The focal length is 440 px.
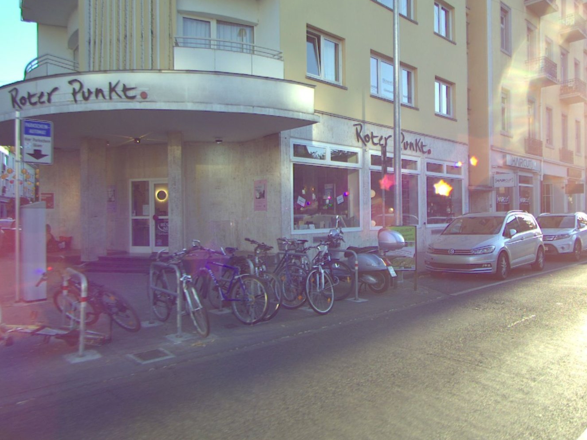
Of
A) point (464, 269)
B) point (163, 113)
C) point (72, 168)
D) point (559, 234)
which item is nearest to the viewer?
point (163, 113)

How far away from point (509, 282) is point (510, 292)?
1320mm

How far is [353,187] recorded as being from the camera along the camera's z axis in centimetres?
1468

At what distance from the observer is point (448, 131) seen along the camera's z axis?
60.2ft

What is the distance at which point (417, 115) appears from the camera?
16690mm

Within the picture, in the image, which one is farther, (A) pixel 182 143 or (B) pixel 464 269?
(A) pixel 182 143

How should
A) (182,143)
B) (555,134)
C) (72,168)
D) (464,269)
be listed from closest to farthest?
(464,269), (182,143), (72,168), (555,134)

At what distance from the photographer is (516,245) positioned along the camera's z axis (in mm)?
11229

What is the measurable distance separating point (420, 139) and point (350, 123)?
412 centimetres

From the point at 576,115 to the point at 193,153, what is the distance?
28.4 meters

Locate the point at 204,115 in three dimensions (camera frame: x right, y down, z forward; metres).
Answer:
(-2.05, -2.31, 9.91)

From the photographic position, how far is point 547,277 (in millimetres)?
10732

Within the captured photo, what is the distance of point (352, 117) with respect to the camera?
46.0 feet

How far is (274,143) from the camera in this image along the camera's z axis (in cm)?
1204

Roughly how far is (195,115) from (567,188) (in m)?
27.5

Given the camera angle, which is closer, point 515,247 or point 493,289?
point 493,289

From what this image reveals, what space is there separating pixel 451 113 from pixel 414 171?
4067 millimetres

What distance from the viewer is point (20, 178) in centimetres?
728

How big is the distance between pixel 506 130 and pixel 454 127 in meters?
5.30

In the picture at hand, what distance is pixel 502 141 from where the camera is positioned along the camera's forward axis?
22.0 meters

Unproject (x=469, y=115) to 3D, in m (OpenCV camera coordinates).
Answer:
(8.40, -4.81, 21.66)

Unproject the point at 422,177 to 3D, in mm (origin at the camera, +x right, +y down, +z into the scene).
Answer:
(4842, -1557, 16956)

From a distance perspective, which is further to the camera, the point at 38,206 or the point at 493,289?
the point at 38,206
